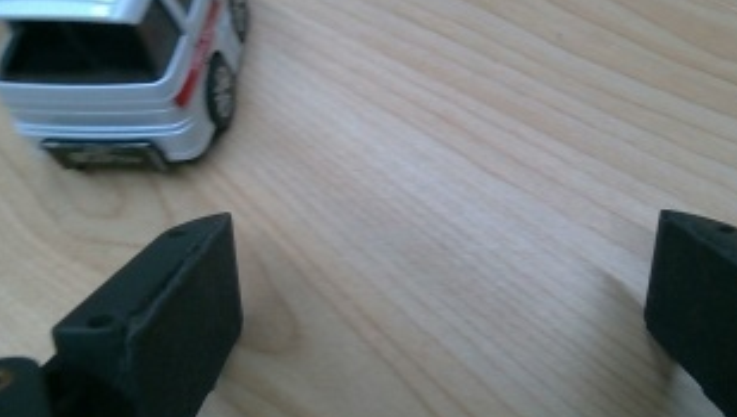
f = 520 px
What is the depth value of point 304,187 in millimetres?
approx. 118 mm

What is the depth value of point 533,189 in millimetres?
approx. 114 mm

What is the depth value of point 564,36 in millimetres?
approx. 136 mm

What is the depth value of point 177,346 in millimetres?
approx. 68 mm

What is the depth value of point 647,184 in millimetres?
approx. 113 mm

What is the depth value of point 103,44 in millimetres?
approx. 99 mm

